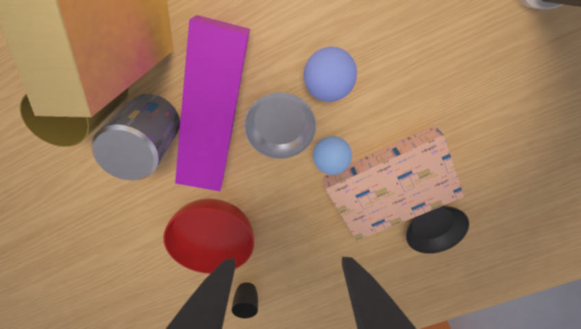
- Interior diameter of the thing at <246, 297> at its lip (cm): 4.8 cm
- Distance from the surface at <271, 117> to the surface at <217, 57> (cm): 11.7 cm
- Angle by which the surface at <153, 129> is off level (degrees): 90 deg
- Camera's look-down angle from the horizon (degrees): 59 deg
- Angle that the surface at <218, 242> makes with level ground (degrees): 0 deg
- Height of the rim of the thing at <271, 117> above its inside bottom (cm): 2.0 cm
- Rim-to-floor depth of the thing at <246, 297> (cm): 4.3 cm
